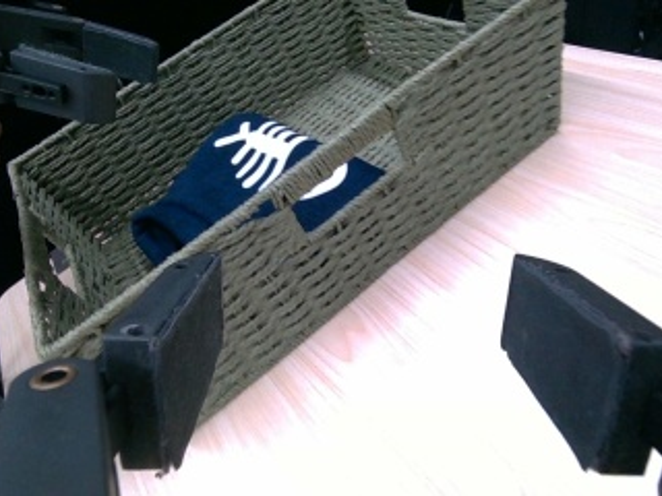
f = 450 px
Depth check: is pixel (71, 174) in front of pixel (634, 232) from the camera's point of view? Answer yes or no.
No.
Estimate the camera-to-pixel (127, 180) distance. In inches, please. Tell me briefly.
18 in from the camera.
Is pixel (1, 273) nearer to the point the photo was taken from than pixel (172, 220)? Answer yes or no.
No.
